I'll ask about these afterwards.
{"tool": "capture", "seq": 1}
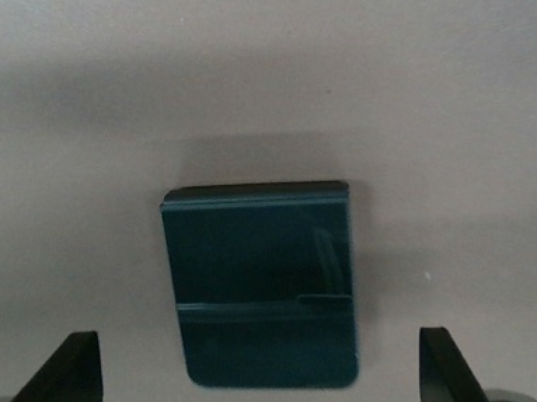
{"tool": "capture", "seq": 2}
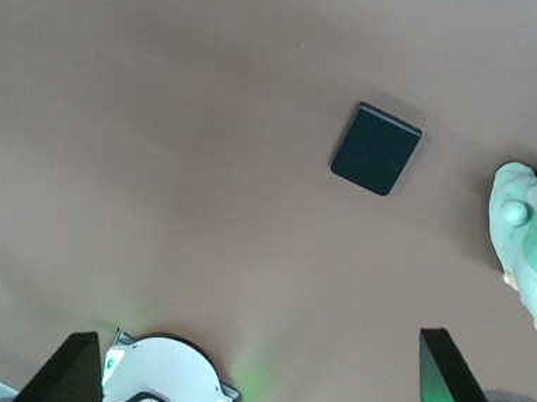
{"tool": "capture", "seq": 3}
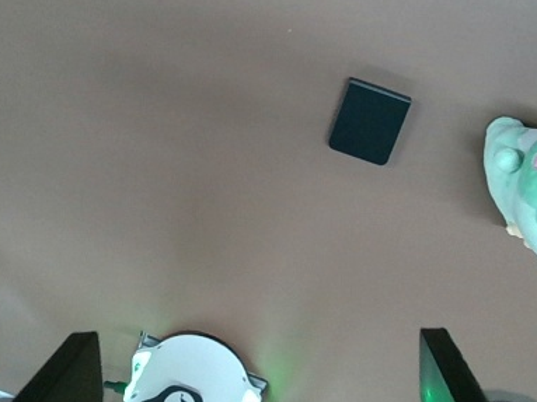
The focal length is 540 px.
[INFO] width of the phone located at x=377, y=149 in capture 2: 2.8in
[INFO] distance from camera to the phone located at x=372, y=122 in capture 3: 23.8in
